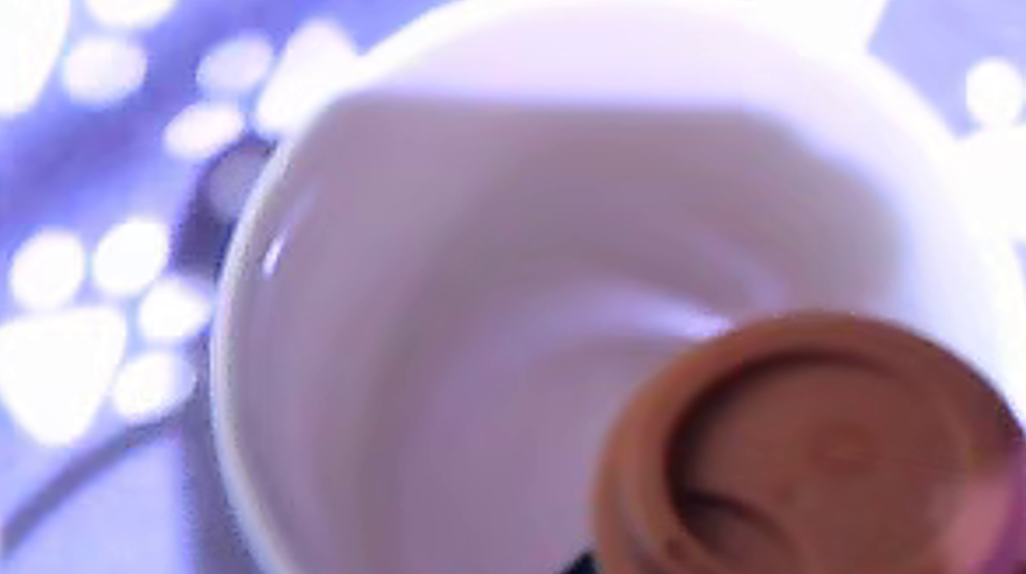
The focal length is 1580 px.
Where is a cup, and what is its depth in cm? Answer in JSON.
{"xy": [618, 327], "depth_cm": 21.7}
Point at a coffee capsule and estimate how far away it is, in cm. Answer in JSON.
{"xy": [817, 533], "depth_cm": 9.1}
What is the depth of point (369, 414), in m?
0.190
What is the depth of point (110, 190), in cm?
23.2
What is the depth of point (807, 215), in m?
0.192
